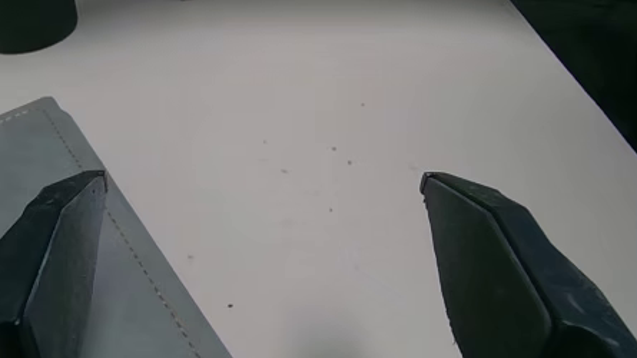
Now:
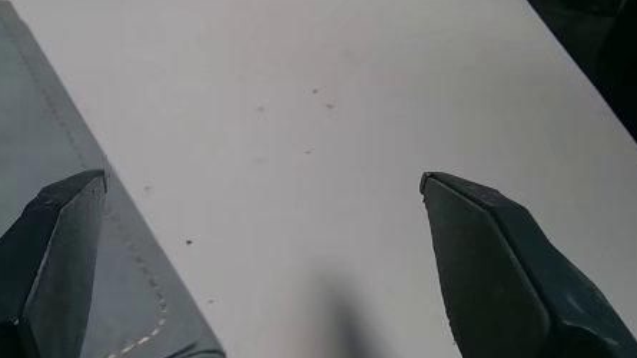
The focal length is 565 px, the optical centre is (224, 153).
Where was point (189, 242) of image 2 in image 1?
[230, 306]
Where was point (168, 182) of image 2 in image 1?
[205, 250]
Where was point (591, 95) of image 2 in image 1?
[598, 125]
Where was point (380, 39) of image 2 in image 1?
[391, 88]
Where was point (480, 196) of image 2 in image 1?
on the gripper
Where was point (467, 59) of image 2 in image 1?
[475, 100]
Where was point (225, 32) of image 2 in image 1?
[246, 97]
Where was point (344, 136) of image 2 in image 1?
[362, 190]
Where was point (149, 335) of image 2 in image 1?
out of view
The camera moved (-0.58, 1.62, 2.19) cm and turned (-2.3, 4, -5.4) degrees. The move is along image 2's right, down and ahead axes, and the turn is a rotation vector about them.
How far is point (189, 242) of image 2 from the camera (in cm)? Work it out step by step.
Match in image 1: (230, 306)
Lens distortion: small
Corrected for the turn = (230, 306) rotated by (2.3, -4, 5.4) degrees = (177, 280)
Disparity in y = 280 − 242 = 38 px
Pixels from centre = 280 − 153 = 127 px
Depth = (focal length × move down − pixels from centre × move ahead) / disparity = (565 × 1.62 − 127 × 2.19) / 38 = (915.3 − 278.13) / 38 = 637.17 / 38 = 16.8 cm
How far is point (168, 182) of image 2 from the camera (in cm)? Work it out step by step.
Match in image 1: (205, 250)
Lens distortion: small
Corrected for the turn = (205, 250) rotated by (2.3, -4, 5.4) degrees = (158, 223)
Disparity in y = 223 − 182 = 41 px
Pixels from centre = 223 − 153 = 70 px
Depth = (focal length × move down − pixels from centre × move ahead) / disparity = (565 × 1.62 − 70 × 2.19) / 41 = (915.3 − 153.3) / 41 = 762 / 41 = 18.6 cm
